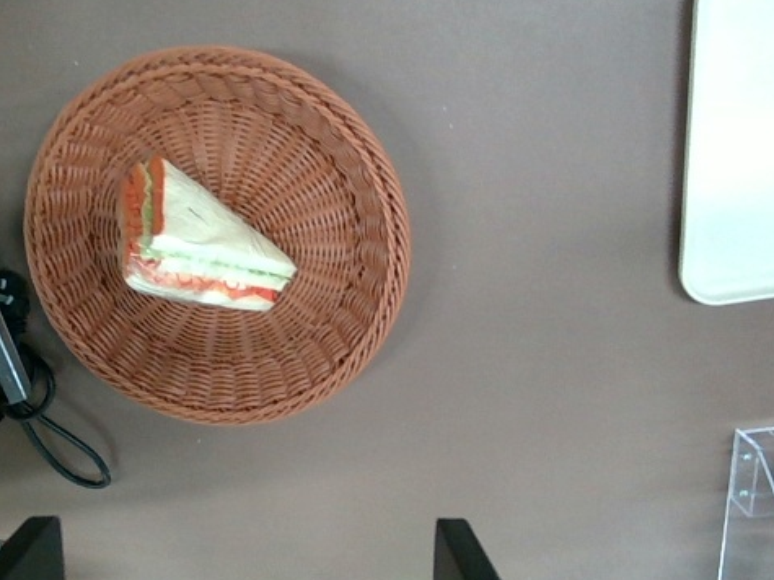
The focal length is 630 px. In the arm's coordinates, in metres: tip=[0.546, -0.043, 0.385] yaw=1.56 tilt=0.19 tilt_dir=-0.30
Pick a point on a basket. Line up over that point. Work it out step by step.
Basket: pixel (240, 119)
Where the gripper would land: (307, 233)
Gap right in the picture: about -0.050 m
Gap up in the picture: about 0.087 m
Picture right, in the arm's axes = (cos(yaw), sin(yaw)) = (cos(1.56), sin(1.56)) = (0.011, 1.000)
Picture up, in the arm's axes = (-sin(yaw), cos(yaw)) = (-1.000, 0.011)
Move = gap right * picture right + gap up * picture up = -0.050 * (0.011, 1.000) + 0.087 * (-1.000, 0.011) = (-0.088, -0.049) m
Goal = tip + move = (0.546, -0.043) + (-0.088, -0.049) = (0.458, -0.092) m
Length of the move = sqrt((-0.088)^2 + (-0.049)^2) = 0.101 m
Lined up before the move (within 0.02 m)? 0.101 >= 0.02, so no
